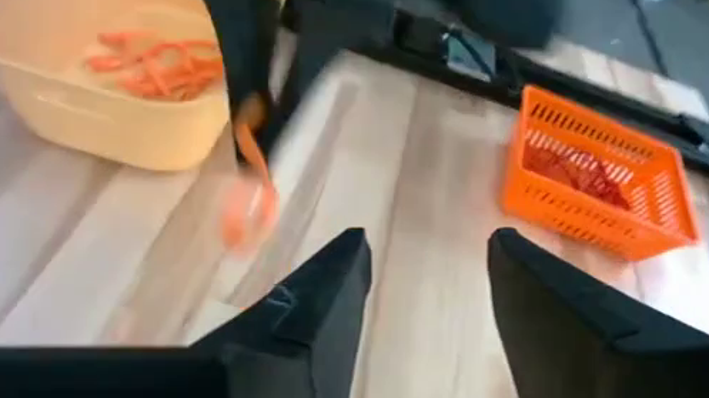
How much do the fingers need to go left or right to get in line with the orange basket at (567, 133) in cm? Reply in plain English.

15.2 cm to the right or so.

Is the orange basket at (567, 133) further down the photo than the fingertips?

No.

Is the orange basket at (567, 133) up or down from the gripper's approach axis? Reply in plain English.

Move the gripper down.

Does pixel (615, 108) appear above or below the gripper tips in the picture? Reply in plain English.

In the picture, pixel (615, 108) is above the gripper tips.

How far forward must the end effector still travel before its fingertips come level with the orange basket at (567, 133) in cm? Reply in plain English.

Close to 31.9 cm.

